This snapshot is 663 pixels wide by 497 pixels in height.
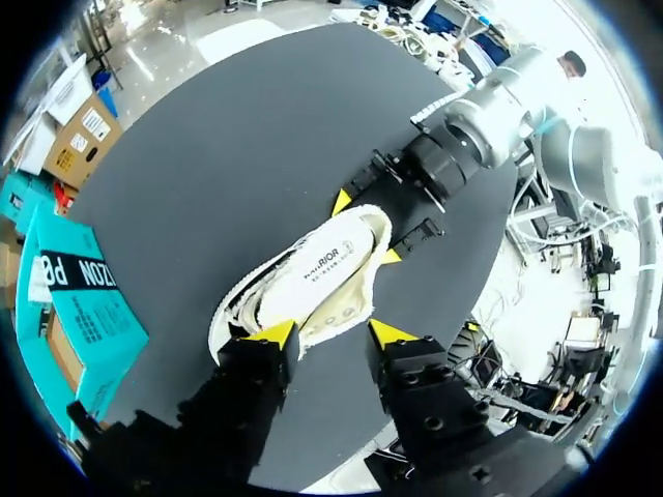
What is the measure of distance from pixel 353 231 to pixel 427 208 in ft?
0.485

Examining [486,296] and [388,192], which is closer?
[388,192]

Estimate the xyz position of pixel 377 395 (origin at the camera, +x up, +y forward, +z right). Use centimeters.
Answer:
(-22.6, 26.6, 6.5)

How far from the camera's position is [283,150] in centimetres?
29.0

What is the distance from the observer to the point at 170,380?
203mm

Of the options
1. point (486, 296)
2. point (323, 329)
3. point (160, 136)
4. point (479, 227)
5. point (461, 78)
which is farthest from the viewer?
point (486, 296)

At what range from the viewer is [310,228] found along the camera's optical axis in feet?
0.925

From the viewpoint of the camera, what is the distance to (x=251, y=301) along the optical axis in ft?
0.629

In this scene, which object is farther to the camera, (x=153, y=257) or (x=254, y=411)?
(x=153, y=257)

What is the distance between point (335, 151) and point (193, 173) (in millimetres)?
213

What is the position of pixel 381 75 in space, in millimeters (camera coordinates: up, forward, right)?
(370, 367, 105)

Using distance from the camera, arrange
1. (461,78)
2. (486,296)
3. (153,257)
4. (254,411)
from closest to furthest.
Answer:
(254,411) < (153,257) < (461,78) < (486,296)

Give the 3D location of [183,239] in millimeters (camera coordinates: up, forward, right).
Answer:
(6, 242, -199)

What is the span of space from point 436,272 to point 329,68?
43.4 centimetres

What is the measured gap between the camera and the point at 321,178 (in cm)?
29.6

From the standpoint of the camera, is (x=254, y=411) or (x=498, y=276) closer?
(x=254, y=411)

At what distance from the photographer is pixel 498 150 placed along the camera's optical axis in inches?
6.83

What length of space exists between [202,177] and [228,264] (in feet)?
0.428

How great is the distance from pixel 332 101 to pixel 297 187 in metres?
0.180

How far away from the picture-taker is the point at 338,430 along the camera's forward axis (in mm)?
244

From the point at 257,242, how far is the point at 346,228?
112 mm

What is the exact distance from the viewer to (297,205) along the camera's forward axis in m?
0.283

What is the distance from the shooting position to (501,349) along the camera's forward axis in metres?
1.284
